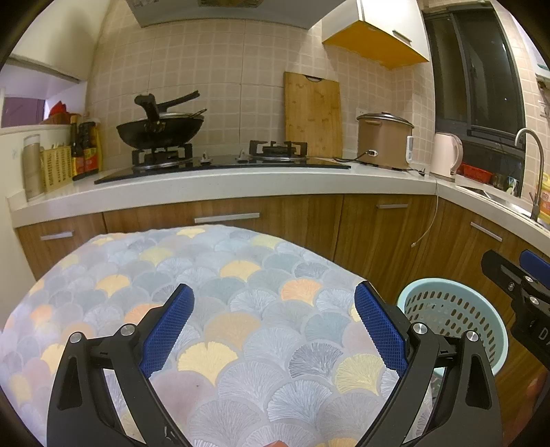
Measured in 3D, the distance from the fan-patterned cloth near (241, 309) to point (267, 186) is 28.4 centimetres.
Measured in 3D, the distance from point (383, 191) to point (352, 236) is 16.2 centimetres.
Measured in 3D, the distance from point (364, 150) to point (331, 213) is 48.6 centimetres.
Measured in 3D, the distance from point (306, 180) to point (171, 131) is 41.5 centimetres.
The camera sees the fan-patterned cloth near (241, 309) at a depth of 23.0 centimetres.
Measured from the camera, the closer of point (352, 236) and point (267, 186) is point (267, 186).
